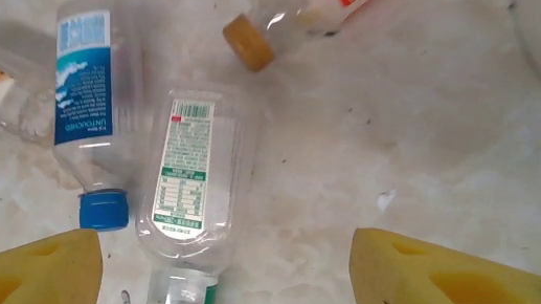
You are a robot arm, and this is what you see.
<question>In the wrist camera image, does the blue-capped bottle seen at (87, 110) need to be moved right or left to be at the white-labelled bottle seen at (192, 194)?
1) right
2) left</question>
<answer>1</answer>
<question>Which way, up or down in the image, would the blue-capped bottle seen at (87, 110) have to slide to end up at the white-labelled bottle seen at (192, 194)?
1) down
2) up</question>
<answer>1</answer>
